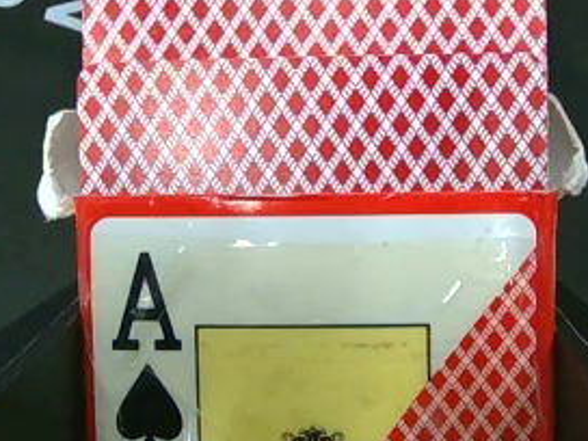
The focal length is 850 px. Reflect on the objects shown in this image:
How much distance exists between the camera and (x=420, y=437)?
0.366ft

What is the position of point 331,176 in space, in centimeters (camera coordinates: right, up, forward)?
(0.5, 0.6, 11.1)

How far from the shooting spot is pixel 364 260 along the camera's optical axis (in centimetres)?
11.0

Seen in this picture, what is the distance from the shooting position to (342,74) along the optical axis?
0.11 m

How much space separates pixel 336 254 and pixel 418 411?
0.076 feet

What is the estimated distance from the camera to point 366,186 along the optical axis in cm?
11.0

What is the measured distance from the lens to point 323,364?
0.11 metres

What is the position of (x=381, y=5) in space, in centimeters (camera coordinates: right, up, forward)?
(1.2, 2.8, 10.9)

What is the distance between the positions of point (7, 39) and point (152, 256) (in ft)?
0.81

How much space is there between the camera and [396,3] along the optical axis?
0.11m

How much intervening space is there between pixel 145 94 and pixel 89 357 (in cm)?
3.6

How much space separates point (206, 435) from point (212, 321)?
0.01 m

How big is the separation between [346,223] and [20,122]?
24.9cm

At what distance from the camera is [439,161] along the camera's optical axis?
0.358 feet

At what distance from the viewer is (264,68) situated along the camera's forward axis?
112mm

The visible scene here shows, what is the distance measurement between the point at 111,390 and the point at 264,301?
24 millimetres

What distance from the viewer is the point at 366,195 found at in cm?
11.0

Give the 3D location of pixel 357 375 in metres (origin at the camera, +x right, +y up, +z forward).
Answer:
(0.008, -0.020, 0.112)
